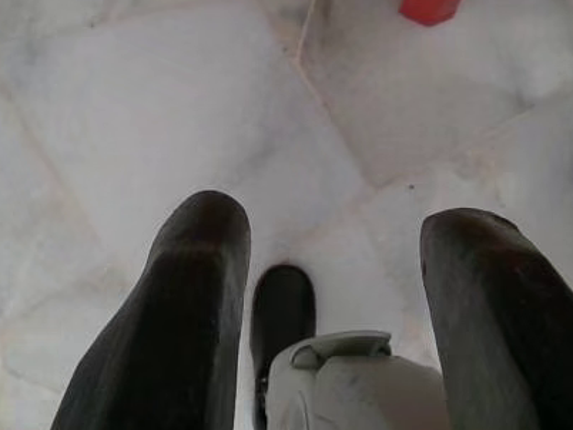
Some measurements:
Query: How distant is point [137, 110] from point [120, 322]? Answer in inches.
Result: about 23.6 inches
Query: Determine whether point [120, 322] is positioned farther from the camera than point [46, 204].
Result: no
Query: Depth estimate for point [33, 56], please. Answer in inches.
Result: about 24.8 inches
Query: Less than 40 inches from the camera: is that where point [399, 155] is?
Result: yes
